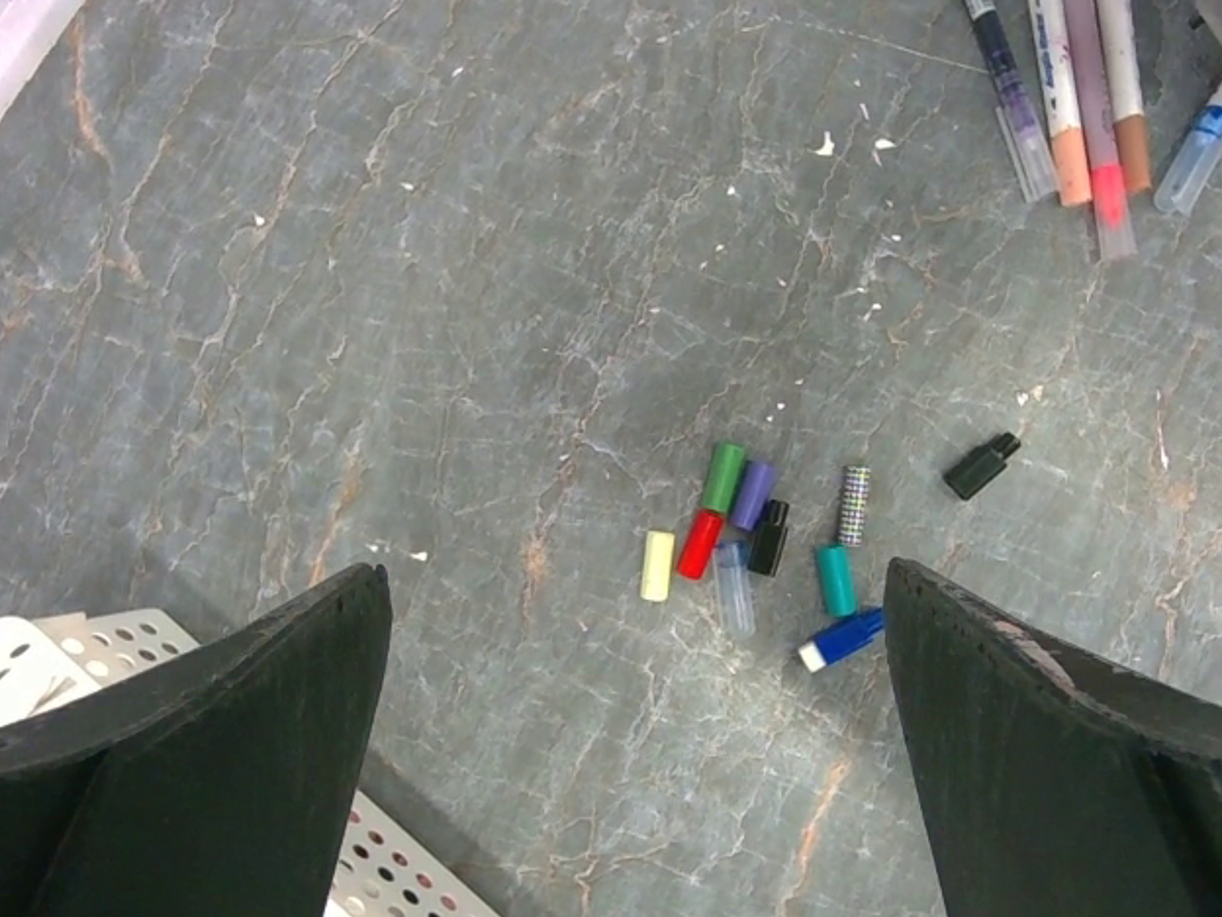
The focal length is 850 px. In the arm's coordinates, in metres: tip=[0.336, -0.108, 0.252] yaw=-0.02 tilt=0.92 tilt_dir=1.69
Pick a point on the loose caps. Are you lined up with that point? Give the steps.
Loose caps: at (758, 533)
Spot straight below the gripper: (731, 525)
Error right in the image ≈ 0.013 m
Error up in the image ≈ -0.004 m
Image right, in the arm's axes = (cos(yaw), sin(yaw)) = (cos(-0.02), sin(-0.02)) = (1.000, -0.020)
Image up, in the arm's axes = (-sin(yaw), cos(yaw)) = (0.020, 1.000)
Move = error right · image right + error up · image up = 0.013 · (1.000, -0.020) + (-0.004) · (0.020, 1.000) = (0.013, -0.004) m
New position = tip + move = (0.336, -0.108) + (0.013, -0.004) = (0.349, -0.112) m
Distance to move = √(0.013² + (-0.004)²) = 0.014 m
Lined up (within 0.02 m)? 0.014 < 0.02, so yes
